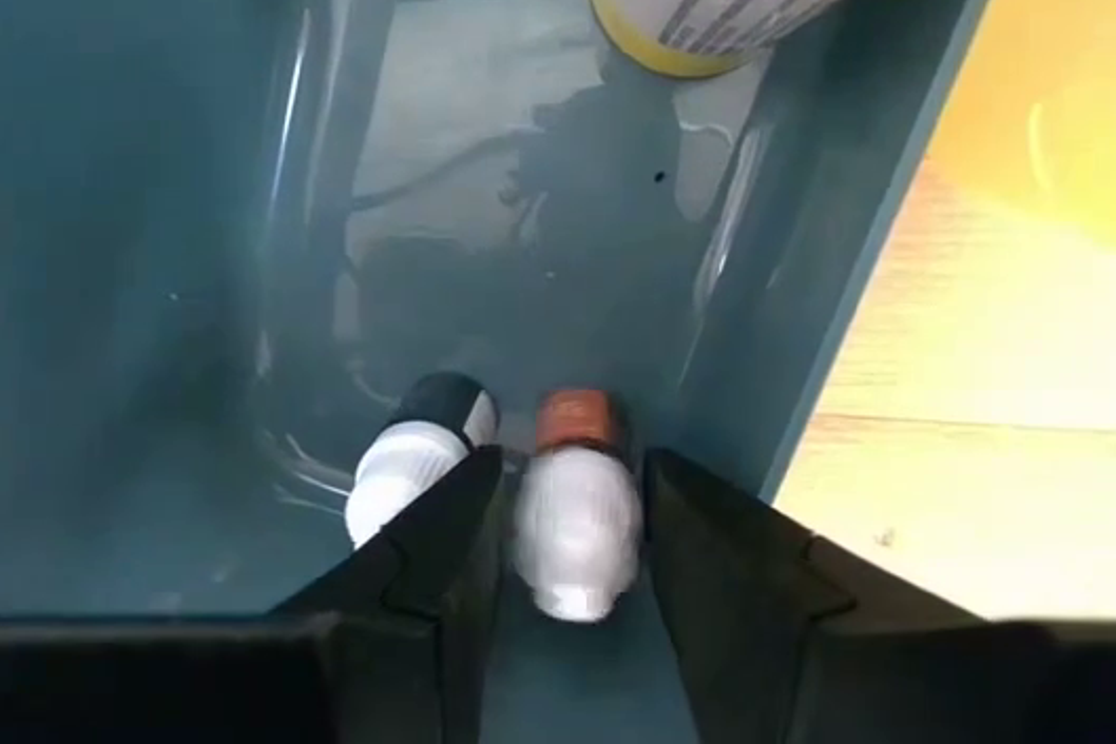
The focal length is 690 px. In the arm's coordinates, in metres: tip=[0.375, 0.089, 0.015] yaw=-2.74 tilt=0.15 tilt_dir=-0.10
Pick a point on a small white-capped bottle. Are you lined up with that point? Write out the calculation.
Small white-capped bottle: at (579, 523)
Where the gripper would land: (582, 480)
Error right in the picture: about 0.001 m
Error up in the picture: about 0.002 m
Picture right, in the arm's axes = (cos(yaw), sin(yaw)) = (cos(-2.74), sin(-2.74)) = (-0.920, -0.391)
Picture up, in the arm's axes = (-sin(yaw), cos(yaw)) = (0.391, -0.920)
Move = error right * picture right + error up * picture up = 0.001 * (-0.920, -0.391) + 0.002 * (0.391, -0.920) = (0.000, -0.002) m
Goal = tip + move = (0.375, 0.089) + (0.000, -0.002) = (0.375, 0.087) m
Length of the move = sqrt(0.000^2 + (-0.002)^2) = 0.002 m
Lined up (within 0.02 m)? 0.002 < 0.02, so yes
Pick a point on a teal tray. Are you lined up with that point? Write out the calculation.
Teal tray: at (100, 300)
Where the gripper would land: (582, 480)
Error right in the picture: about -0.069 m
Error up in the picture: about 0.029 m
Picture right, in the arm's axes = (cos(yaw), sin(yaw)) = (cos(-2.74), sin(-2.74)) = (-0.920, -0.391)
Picture up, in the arm's axes = (-sin(yaw), cos(yaw)) = (0.391, -0.920)
Move = error right * picture right + error up * picture up = -0.069 * (-0.920, -0.391) + 0.029 * (0.391, -0.920) = (0.075, 0.000) m
Goal = tip + move = (0.375, 0.089) + (0.075, 0.000) = (0.450, 0.089) m
Length of the move = sqrt(0.075^2 + 0.000^2) = 0.075 m
Lined up (within 0.02 m)? 0.075 >= 0.02, so no
